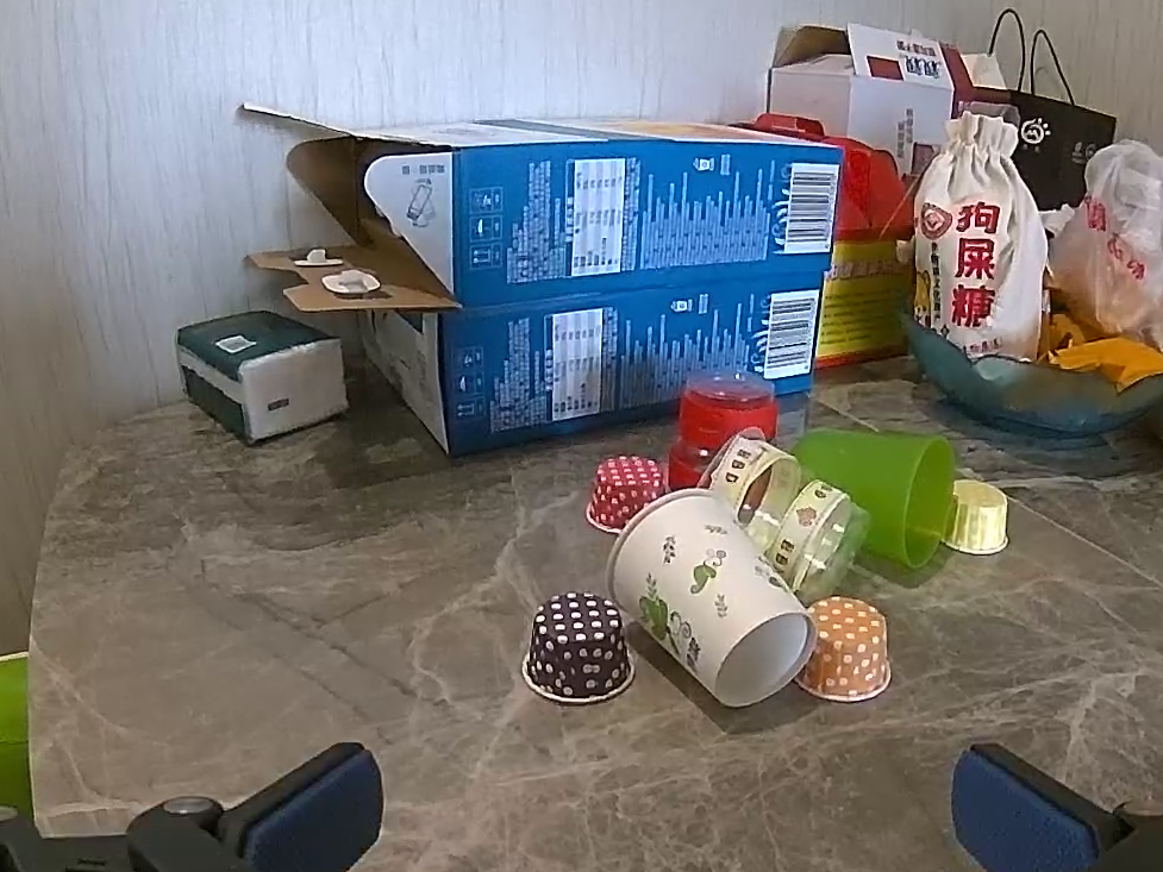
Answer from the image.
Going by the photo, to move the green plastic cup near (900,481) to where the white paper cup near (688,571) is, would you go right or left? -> left
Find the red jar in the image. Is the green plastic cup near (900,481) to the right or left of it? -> right
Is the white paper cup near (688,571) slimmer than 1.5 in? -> No.
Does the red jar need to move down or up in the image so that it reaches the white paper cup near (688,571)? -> down
